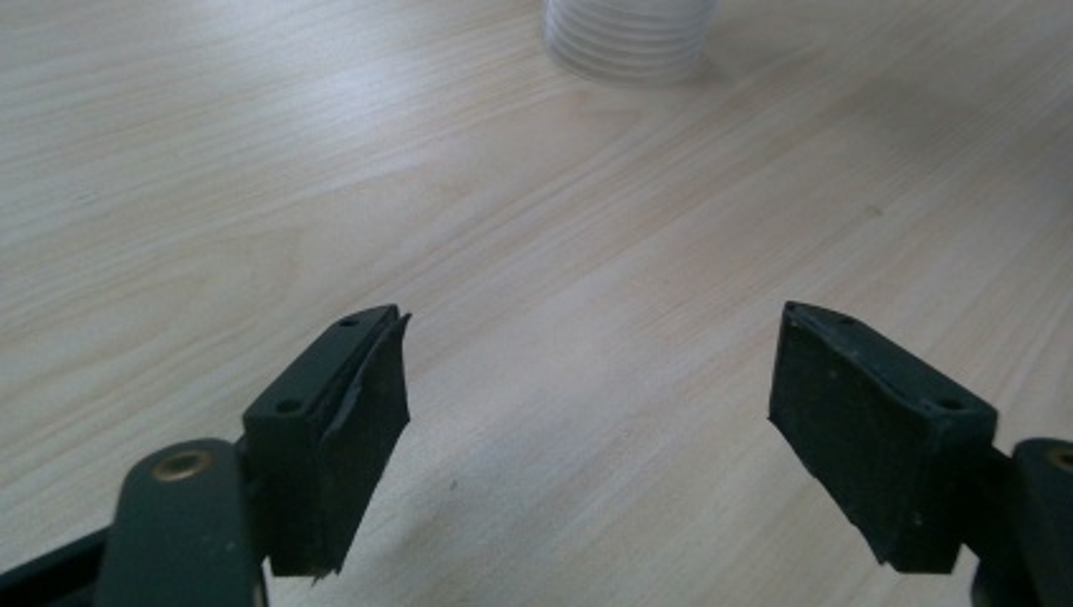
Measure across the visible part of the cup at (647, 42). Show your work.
Actual size ≈ 6.6 cm
Opposite edges: (545, 42), (704, 42)
Apparent size = 704 - 545 = 159 px
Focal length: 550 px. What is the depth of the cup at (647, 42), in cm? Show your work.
Distance = focal length · actual size / apparent size = 550 · 6.6 / 159 = 22.8 cm
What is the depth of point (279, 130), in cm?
19.4
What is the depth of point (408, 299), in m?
0.16
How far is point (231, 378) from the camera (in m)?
0.14
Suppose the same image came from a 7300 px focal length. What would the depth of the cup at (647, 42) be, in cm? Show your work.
Distance = focal length · actual size / apparent size = 7300 · 6.6 / 159 = 303.0 cm
